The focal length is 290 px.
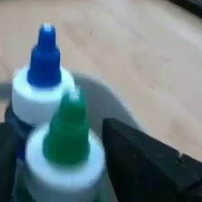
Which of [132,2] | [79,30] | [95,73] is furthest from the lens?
[132,2]

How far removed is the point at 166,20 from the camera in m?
0.43

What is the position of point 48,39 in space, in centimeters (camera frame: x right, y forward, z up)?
(-1.9, 10.5, 2.3)

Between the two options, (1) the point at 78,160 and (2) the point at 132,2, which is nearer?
(1) the point at 78,160

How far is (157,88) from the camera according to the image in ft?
0.99

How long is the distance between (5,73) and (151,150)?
0.735 ft

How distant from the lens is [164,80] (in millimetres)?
314

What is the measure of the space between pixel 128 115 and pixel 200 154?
4.95 inches

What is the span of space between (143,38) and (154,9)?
0.331 ft

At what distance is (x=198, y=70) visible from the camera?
0.34 metres

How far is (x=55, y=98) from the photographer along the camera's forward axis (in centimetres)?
11.3

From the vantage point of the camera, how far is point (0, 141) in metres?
0.08

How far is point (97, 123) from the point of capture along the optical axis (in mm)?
154

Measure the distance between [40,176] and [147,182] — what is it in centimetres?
3.0

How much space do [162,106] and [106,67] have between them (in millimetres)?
71

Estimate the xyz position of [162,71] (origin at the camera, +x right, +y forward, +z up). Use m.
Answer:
(0.063, 0.325, 0.031)

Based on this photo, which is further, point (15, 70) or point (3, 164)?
point (15, 70)

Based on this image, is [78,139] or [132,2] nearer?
[78,139]

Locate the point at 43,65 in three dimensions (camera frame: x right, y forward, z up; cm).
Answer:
(-2.2, 11.0, 1.4)

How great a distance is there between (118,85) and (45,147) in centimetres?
20.9

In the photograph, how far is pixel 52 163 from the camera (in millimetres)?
89

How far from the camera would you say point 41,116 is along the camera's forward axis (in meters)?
0.12

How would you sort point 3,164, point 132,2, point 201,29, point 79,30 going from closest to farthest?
point 3,164, point 79,30, point 201,29, point 132,2
